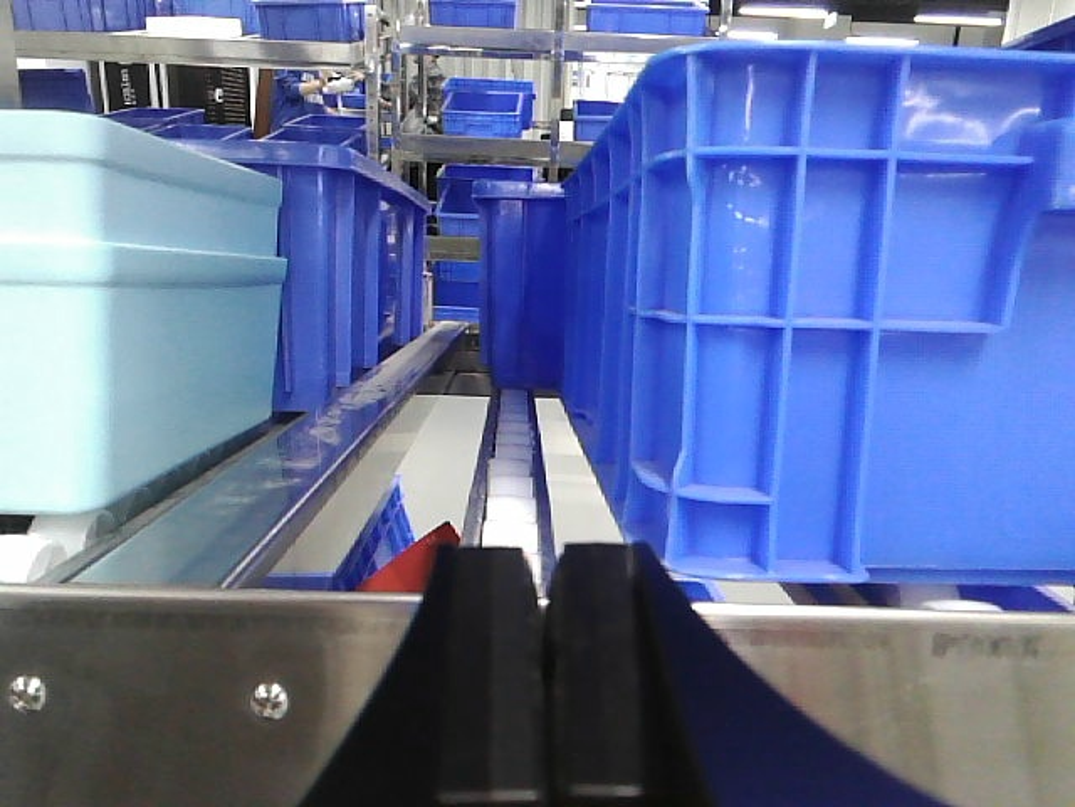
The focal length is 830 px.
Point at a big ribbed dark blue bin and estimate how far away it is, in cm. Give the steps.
Pixel: (823, 303)
Opposite edges: (781, 580), (787, 42)
Size in the image = sqrt((787 - 781)^2 + (580 - 42)^2) = 538 px
True size: about 16.9 cm
Depth = focal length * true size / size in the image = 830 * 16.9 / 538 = 26.1 cm
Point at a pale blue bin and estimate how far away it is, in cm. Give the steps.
Pixel: (126, 321)
Opposite edges: (143, 133), (143, 485)
Size in the image = 485 - 133 = 352 px
True size: about 14.2 cm
Depth = focal length * true size / size in the image = 830 * 14.2 / 352 = 33.5 cm
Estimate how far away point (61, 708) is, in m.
0.20
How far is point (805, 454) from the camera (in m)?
0.28
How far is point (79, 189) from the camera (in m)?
0.29
